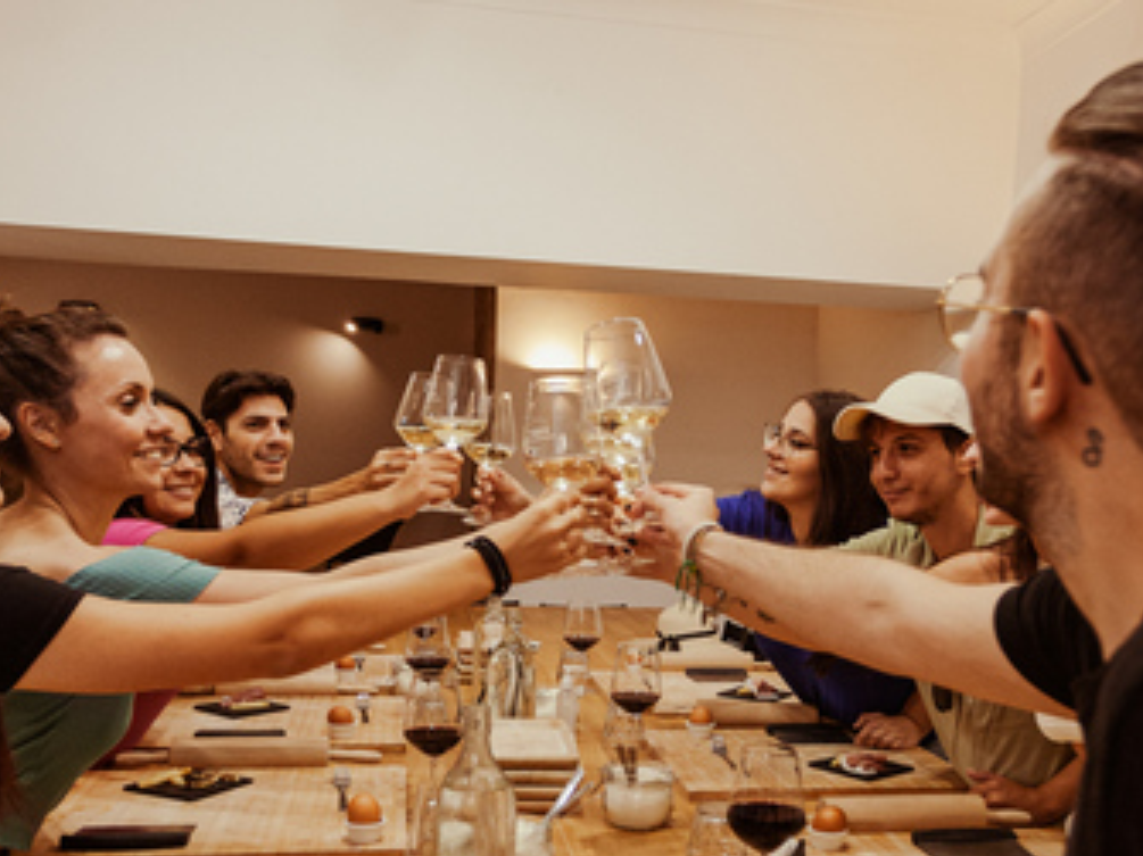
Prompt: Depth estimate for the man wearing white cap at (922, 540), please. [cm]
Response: Around 282.1 centimeters

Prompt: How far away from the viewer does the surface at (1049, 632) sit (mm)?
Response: Around 1540 millimeters

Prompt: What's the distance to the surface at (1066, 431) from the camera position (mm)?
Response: Around 1122 millimeters

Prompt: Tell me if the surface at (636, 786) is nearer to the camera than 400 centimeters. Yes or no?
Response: Yes

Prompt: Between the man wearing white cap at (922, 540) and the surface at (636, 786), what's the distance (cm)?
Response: Around 104.2 centimeters

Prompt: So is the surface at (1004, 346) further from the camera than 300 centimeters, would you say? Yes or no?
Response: No

